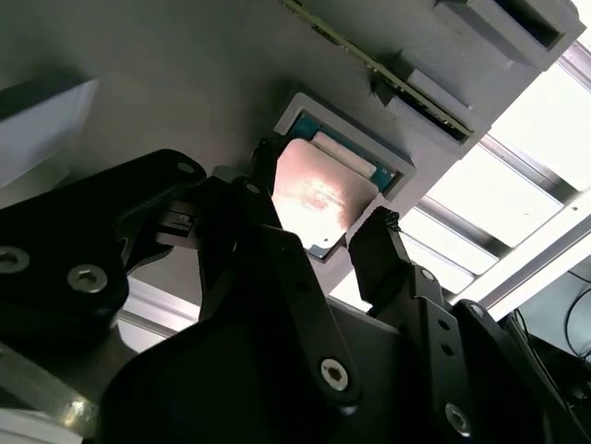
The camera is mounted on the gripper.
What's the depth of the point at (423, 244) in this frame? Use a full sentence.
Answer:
Along the camera's viewing axis, the point at (423, 244) is 19.1 centimeters out.
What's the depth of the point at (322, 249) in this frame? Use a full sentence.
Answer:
Along the camera's viewing axis, the point at (322, 249) is 16.9 centimeters out.
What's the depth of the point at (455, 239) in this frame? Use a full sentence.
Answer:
Along the camera's viewing axis, the point at (455, 239) is 18.7 centimeters out.
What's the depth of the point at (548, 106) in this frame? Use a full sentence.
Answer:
Along the camera's viewing axis, the point at (548, 106) is 14.9 centimeters out.
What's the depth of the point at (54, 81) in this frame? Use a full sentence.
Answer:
Along the camera's viewing axis, the point at (54, 81) is 13.3 centimeters out.
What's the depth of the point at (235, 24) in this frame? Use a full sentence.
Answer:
Along the camera's viewing axis, the point at (235, 24) is 13.0 centimeters out.
